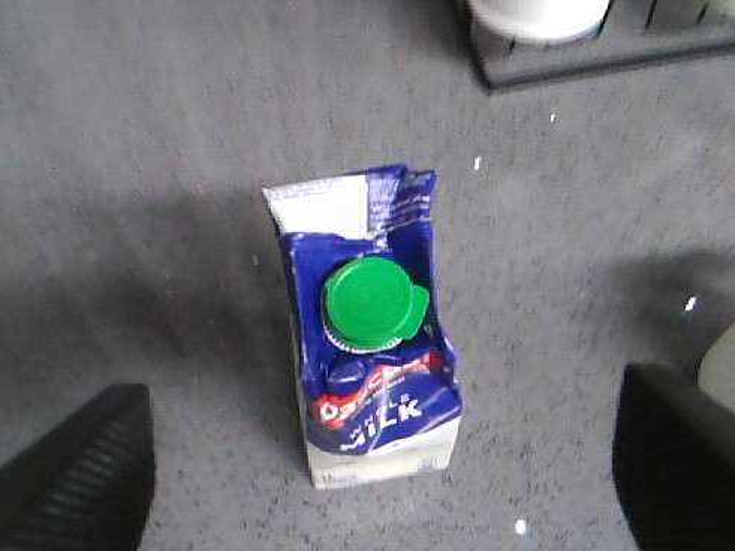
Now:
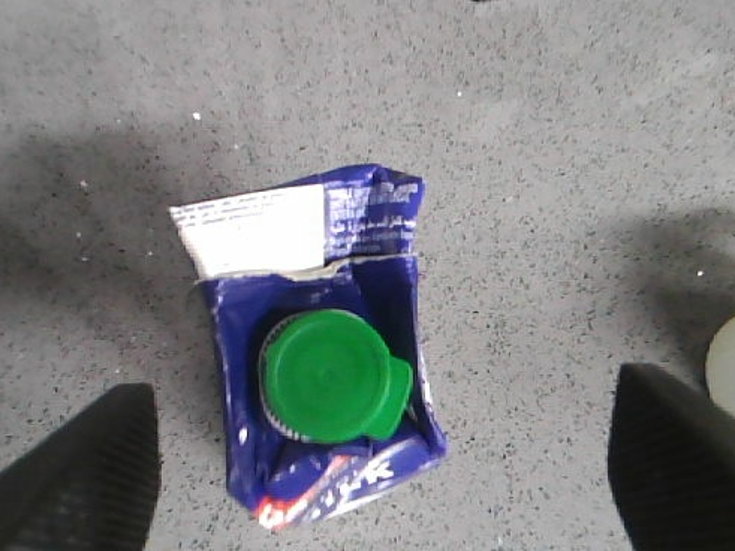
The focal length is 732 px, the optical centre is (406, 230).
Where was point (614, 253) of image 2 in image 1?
[614, 287]
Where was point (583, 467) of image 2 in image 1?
[592, 465]
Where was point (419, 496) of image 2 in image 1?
[449, 487]
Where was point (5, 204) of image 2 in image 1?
[109, 252]
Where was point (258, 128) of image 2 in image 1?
hidden
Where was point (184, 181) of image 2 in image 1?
[252, 234]
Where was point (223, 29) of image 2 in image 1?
[285, 119]
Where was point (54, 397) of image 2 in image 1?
hidden
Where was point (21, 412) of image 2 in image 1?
hidden
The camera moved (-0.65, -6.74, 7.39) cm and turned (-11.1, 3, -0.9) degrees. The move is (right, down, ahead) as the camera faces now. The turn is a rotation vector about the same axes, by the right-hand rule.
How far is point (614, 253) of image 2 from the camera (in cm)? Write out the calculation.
Same point in image 1: (614, 287)
Lens distortion: small
Without the rotation = (614, 287) rotated by (11.1, -3, 0.9) degrees = (574, 148)
Shift in y = 148 - 253 = -105 px
Pixels from centre = 148 - 230 = -82 px
Depth = (focal length * move down - pixels from centre * move ahead) / shift = (732 * (-6.74) - (-82) * 7.39) / (-105) = (-4933.68 - (-605.98)) / (-105) = -4327.7 / (-105) = 41.2 cm
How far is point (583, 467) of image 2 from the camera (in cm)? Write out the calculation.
Same point in image 1: (592, 465)
Lens distortion: small
Without the rotation = (592, 465) rotated by (11.1, -3, 0.9) degrees = (542, 317)
Shift in y = 317 - 467 = -150 px
Pixels from centre = 317 - 230 = 87 px
Depth = (focal length * move down - pixels from centre * move ahead) / shift = (732 * (-6.74) - 87 * 7.39) / (-150) = (-4933.68 - 642.93) / (-150) = -5576.61 / (-150) = 37.2 cm
